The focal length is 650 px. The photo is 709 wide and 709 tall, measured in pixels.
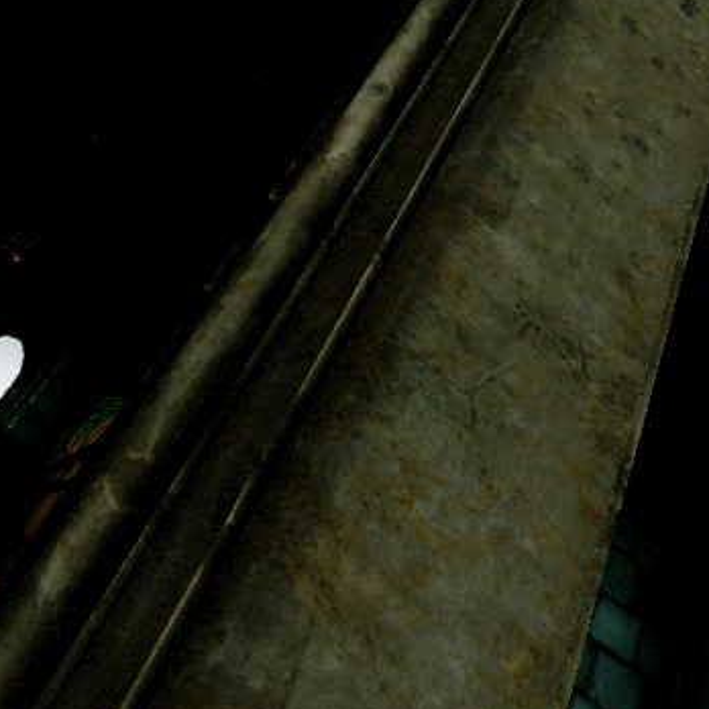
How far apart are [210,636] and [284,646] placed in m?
0.09

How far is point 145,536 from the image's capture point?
0.96 m

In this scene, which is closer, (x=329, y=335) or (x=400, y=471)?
(x=400, y=471)

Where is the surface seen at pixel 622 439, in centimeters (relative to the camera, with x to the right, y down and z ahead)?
(44, 13, 122)

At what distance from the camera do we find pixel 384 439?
1008 millimetres

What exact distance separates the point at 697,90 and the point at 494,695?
52.8 inches

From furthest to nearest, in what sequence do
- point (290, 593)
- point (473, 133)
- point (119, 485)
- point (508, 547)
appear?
point (473, 133) > point (508, 547) > point (119, 485) > point (290, 593)

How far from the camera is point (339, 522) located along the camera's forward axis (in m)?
0.95

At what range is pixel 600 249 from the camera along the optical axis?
4.26 feet

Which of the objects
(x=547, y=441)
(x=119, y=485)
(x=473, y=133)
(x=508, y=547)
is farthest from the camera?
(x=473, y=133)

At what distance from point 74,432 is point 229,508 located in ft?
43.2

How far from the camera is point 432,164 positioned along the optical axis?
1.24 m

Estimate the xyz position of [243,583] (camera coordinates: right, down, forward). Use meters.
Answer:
(-0.15, 0.29, 0.90)

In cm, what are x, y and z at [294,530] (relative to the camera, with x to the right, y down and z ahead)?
(-9, 23, 92)

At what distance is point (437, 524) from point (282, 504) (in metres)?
0.23

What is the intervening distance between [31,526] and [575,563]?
523cm

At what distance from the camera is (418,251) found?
113 cm

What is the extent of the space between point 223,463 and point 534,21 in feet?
3.77

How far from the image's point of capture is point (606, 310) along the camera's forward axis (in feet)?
4.17

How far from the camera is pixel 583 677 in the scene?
6404 mm

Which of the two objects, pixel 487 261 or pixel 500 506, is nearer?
pixel 500 506

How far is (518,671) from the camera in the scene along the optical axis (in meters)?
1.04

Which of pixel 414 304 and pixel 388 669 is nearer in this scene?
pixel 388 669
